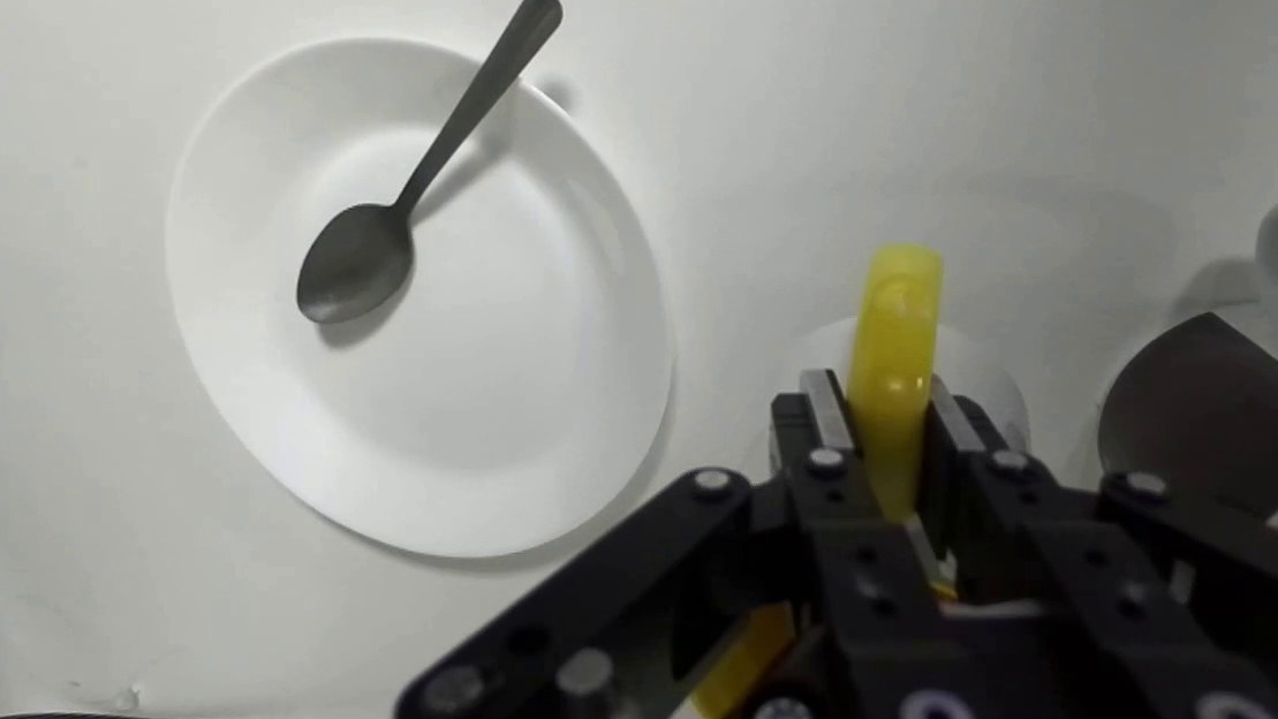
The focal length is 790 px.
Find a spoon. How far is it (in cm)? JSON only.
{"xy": [362, 254], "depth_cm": 27.0}
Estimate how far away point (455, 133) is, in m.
0.247
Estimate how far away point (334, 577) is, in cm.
34.0
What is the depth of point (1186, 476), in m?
0.196
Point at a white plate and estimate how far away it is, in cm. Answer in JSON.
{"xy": [448, 418], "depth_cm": 29.9}
